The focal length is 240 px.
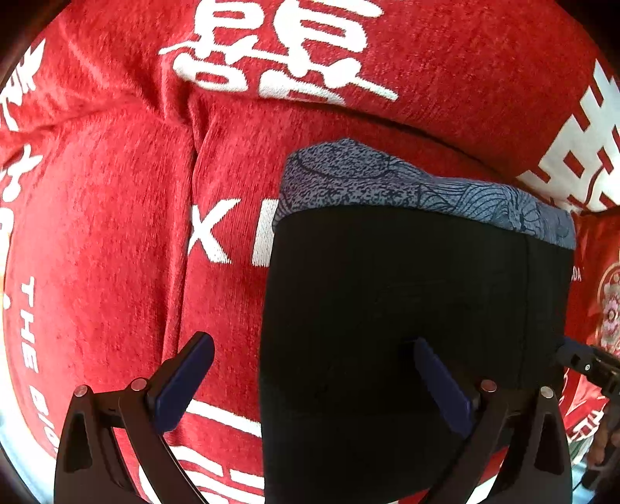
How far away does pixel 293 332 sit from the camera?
0.350 feet

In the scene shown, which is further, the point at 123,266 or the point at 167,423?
the point at 123,266

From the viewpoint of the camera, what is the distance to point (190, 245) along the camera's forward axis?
17.9 centimetres

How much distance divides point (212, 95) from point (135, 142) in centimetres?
8.9

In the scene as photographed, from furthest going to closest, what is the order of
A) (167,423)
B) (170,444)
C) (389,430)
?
(170,444)
(389,430)
(167,423)

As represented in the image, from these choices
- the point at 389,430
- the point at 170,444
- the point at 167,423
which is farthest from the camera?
the point at 170,444

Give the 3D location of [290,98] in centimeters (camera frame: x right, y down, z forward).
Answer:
(-1.6, -12.7, 15.1)

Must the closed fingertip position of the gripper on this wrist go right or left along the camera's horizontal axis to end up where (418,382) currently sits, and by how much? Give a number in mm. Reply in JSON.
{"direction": "right", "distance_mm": 53}

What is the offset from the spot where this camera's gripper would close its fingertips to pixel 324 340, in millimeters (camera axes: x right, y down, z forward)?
(6, 0, -26)

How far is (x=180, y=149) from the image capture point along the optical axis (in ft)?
0.589

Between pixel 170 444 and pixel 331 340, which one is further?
pixel 170 444

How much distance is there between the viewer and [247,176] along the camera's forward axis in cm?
17.8

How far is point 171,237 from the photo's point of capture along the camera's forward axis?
17.7 centimetres

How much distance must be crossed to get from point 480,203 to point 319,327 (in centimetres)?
11.0

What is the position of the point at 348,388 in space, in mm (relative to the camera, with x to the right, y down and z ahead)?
(17, 57, 100)

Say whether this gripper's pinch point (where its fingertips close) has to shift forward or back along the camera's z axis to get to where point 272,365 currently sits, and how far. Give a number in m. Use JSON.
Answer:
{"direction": "back", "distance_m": 0.025}

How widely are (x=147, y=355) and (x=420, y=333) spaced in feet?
0.646

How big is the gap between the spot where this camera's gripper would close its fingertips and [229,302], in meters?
0.067

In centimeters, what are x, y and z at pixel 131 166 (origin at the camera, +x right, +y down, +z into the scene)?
(-16.8, -9.2, 16.2)

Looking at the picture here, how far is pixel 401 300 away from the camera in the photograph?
0.108 metres

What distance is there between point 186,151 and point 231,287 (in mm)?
136

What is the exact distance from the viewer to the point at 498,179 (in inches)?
7.99

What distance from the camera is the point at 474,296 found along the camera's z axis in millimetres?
111

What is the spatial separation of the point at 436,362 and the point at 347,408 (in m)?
0.047

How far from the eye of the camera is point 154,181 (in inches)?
6.75

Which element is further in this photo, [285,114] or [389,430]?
[285,114]

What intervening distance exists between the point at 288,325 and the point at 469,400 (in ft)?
0.272
